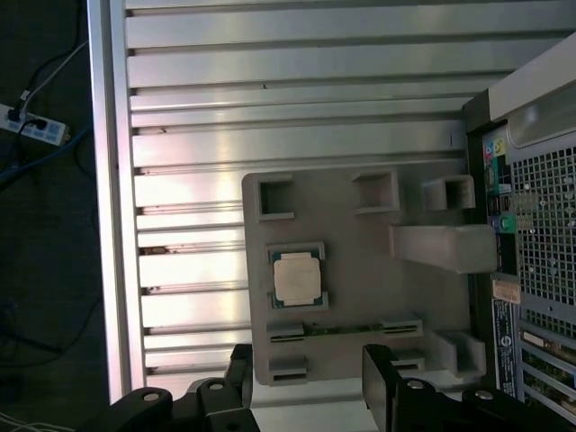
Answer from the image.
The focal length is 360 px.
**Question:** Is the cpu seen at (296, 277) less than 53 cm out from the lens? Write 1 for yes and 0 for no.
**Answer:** 1

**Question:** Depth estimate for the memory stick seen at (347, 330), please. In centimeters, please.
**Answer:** About 34.1 cm from the camera.

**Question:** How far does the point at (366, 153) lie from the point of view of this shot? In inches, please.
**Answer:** 14.1 in or so.

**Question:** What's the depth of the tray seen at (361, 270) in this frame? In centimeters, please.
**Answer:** I'd estimate 35.0 cm.

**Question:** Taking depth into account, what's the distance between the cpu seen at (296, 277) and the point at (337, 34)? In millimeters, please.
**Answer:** I get 246 mm.

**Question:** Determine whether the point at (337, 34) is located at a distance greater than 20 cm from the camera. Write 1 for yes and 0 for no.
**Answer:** 1

